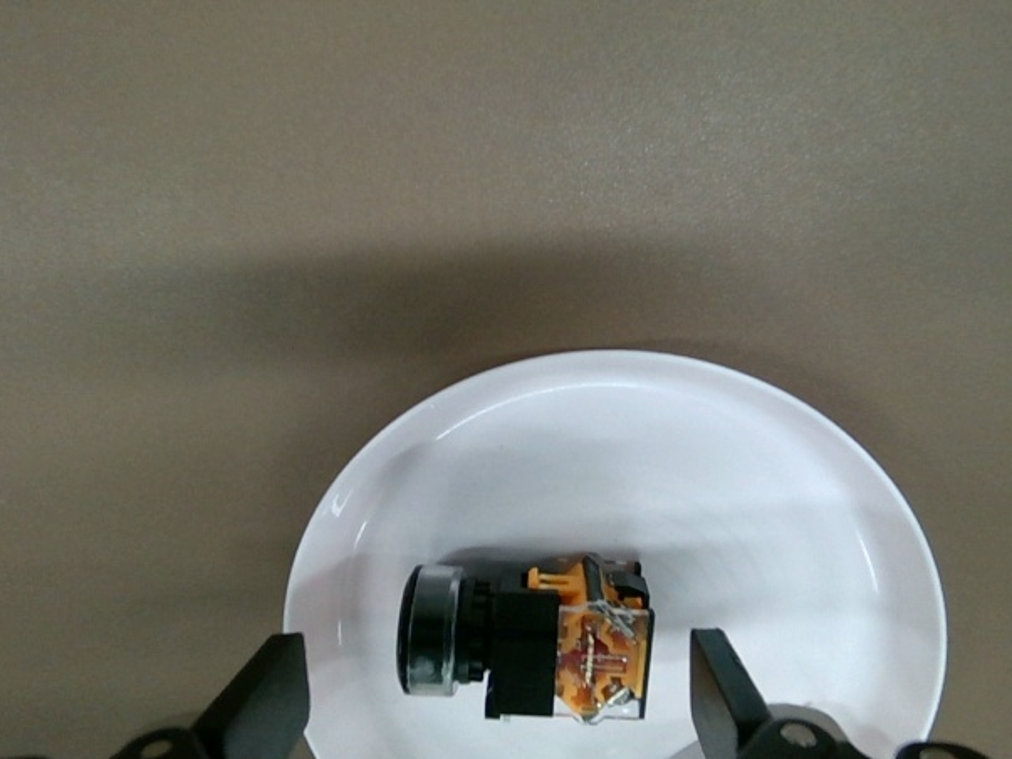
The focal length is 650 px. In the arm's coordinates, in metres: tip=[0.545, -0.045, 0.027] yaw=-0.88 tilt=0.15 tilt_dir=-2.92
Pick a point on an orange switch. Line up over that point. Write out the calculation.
Orange switch: pixel (529, 647)
Where the gripper would land: (500, 627)
Error right in the image: about 0.008 m
Error up in the image: about -0.005 m
Image right, in the arm's axes = (cos(yaw), sin(yaw)) = (cos(-0.88), sin(-0.88)) = (0.637, -0.771)
Image up, in the arm's axes = (-sin(yaw), cos(yaw)) = (0.771, 0.637)
Move = error right * image right + error up * image up = 0.008 * (0.637, -0.771) + (-0.005) * (0.771, 0.637) = (0.001, -0.009) m
Target = tip + move = (0.545, -0.045) + (0.001, -0.009) = (0.546, -0.054) m
Length of the move = sqrt(0.001^2 + (-0.009)^2) = 0.009 m
Lined up before the move (within 0.02 m)? 0.009 < 0.02, so yes
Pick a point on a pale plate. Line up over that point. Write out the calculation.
Pale plate: pixel (673, 452)
Where the gripper would land: (500, 627)
Error right in the image: about 0.046 m
Error up in the image: about 0.040 m
Image right, in the arm's axes = (cos(yaw), sin(yaw)) = (cos(-0.88), sin(-0.88)) = (0.637, -0.771)
Image up, in the arm's axes = (-sin(yaw), cos(yaw)) = (0.771, 0.637)
Move = error right * image right + error up * image up = 0.046 * (0.637, -0.771) + 0.040 * (0.771, 0.637) = (0.060, -0.010) m
Target = tip + move = (0.545, -0.045) + (0.060, -0.010) = (0.605, -0.055) m
Length of the move = sqrt(0.060^2 + (-0.010)^2) = 0.061 m
Lined up before the move (within 0.02 m)? 0.061 >= 0.02, so no
